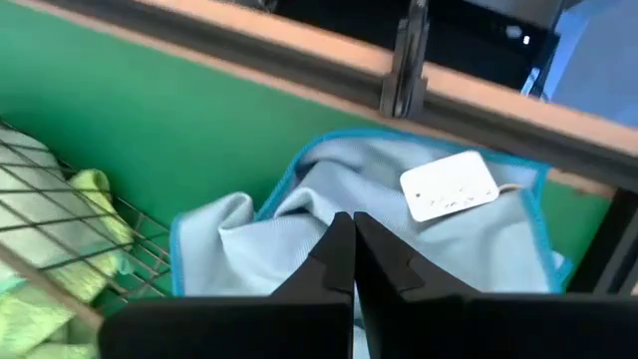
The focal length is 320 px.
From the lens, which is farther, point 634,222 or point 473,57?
point 473,57

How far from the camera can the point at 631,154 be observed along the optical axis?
0.577ft

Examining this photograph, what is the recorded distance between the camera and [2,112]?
245 millimetres

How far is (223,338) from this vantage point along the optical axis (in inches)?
1.35

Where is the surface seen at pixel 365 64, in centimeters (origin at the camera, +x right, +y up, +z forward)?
(2.8, 7.0, 19.3)

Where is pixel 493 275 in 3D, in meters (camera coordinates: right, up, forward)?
(0.086, -0.047, 0.157)

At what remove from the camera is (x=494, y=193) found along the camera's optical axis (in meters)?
0.179

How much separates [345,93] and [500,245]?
4.72 inches

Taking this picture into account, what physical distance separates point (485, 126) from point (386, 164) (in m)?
0.062

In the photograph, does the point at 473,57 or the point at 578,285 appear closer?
the point at 578,285

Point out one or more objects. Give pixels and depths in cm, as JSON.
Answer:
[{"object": "pale towel", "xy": [298, 215], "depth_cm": 17.0}]

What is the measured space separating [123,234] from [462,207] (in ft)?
0.759

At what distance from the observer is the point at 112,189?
0.797 ft

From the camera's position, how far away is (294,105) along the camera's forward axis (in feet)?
0.692

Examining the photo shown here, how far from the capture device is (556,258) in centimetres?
20.0

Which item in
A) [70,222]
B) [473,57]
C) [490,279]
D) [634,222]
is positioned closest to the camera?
[490,279]

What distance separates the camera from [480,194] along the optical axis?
0.597 ft

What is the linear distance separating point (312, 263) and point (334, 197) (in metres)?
0.106
